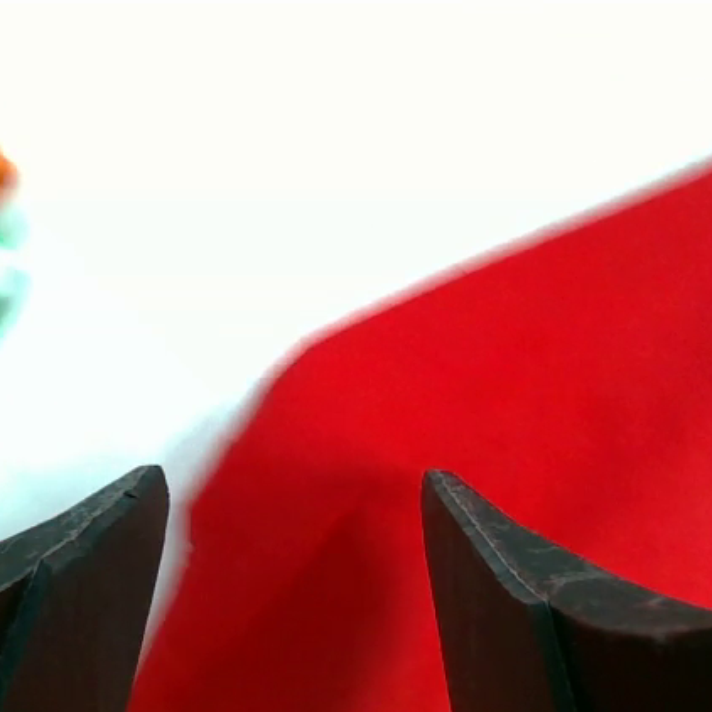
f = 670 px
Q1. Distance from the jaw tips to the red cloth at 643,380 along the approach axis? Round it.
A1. About 6 cm, forward only.

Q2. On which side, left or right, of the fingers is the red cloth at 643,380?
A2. Right, judging by the image.

